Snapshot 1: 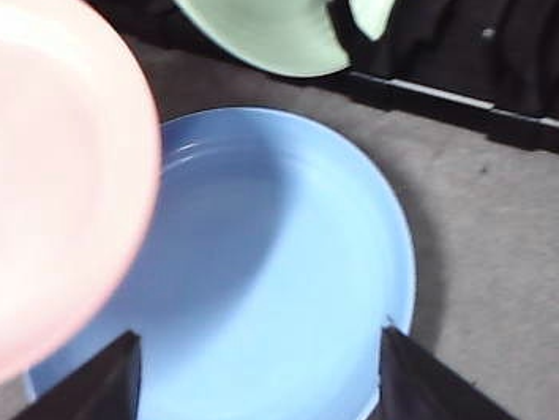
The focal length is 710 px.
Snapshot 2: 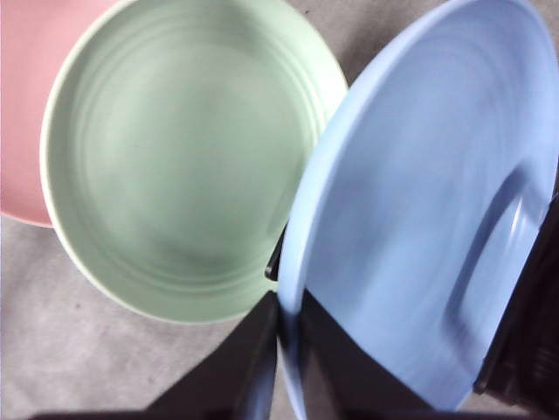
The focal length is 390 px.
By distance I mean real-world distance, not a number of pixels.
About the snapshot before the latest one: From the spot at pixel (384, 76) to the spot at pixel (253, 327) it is 6 inches.
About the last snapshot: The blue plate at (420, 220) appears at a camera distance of 7 inches.
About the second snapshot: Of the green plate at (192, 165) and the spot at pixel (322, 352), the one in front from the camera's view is the spot at pixel (322, 352).
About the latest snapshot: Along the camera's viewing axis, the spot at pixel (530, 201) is 9 inches out.
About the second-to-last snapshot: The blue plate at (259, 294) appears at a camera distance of 14 inches.
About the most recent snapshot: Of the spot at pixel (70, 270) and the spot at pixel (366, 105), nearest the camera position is the spot at pixel (366, 105).
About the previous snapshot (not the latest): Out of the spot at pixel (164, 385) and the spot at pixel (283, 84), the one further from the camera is the spot at pixel (283, 84).
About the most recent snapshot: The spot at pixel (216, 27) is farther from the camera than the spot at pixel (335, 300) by 3 inches.
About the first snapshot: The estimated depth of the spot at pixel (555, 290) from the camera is 13 inches.
